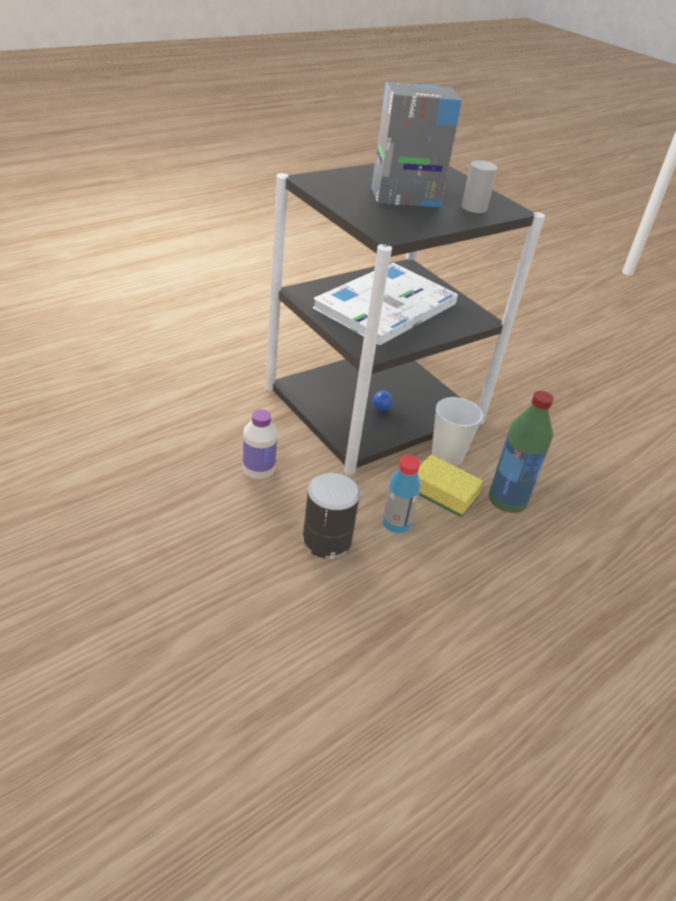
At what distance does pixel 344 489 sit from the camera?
1.064m

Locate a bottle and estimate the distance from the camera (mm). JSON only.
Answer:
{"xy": [523, 456], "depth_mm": 1150}

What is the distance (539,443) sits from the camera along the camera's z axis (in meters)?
1.131

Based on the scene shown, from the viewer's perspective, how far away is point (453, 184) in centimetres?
120.9

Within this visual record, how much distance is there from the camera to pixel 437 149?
107.2cm

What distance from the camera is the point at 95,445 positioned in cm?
124.2

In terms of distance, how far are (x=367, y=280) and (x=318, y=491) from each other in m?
0.434

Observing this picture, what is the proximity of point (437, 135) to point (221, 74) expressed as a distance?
2247 millimetres

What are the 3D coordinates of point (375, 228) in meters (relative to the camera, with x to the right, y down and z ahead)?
(0.052, -0.308, 1.048)

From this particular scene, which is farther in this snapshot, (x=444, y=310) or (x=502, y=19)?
(x=502, y=19)

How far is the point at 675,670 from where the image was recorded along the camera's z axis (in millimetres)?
1022

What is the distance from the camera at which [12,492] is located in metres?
1.142

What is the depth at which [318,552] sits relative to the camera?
1097mm

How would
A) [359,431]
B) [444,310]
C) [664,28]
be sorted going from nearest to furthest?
[359,431]
[444,310]
[664,28]

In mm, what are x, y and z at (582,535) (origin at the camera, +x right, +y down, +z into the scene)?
(389, 135, 1203)

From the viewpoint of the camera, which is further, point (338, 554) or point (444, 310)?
point (444, 310)

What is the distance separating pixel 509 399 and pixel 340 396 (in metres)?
0.338

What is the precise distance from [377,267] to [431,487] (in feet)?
1.222
